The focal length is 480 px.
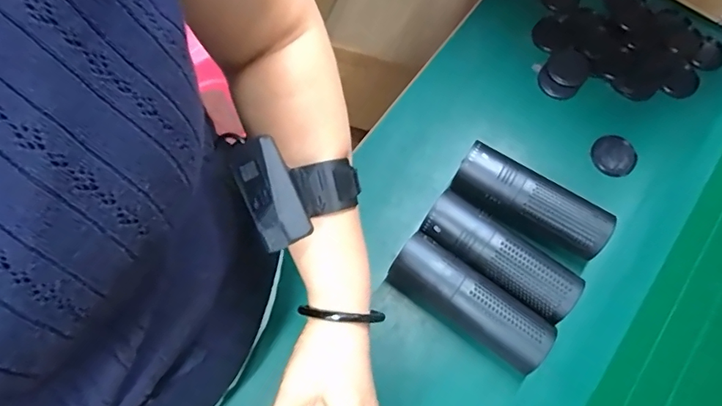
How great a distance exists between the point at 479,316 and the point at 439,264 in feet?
0.201

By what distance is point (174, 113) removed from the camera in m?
0.180

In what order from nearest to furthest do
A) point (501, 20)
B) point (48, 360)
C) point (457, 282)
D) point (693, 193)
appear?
point (48, 360)
point (457, 282)
point (693, 193)
point (501, 20)

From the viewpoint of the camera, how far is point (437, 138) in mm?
587

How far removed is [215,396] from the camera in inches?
14.98

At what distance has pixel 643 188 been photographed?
0.547 meters

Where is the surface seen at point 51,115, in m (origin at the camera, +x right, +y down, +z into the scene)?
(-0.091, -0.026, 0.145)

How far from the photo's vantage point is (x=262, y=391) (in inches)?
19.35

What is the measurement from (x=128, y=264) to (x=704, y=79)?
679mm

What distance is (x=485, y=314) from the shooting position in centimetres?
45.2

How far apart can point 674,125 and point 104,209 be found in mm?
624

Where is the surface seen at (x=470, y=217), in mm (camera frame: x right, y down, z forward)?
(112, 15, 485)

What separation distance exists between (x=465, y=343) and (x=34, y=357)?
15.98 inches

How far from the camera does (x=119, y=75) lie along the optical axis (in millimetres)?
160

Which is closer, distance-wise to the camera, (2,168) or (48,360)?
(2,168)

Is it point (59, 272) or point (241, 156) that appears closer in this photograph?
point (59, 272)

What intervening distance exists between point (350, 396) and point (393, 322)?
0.189 metres

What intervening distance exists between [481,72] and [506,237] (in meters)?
0.245

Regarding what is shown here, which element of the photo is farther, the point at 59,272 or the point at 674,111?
the point at 674,111

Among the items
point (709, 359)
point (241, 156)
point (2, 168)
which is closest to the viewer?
point (2, 168)

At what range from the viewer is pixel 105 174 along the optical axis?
0.160m

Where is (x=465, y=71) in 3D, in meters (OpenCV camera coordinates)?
(0.138, -0.172, 0.624)

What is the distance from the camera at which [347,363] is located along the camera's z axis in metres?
0.322
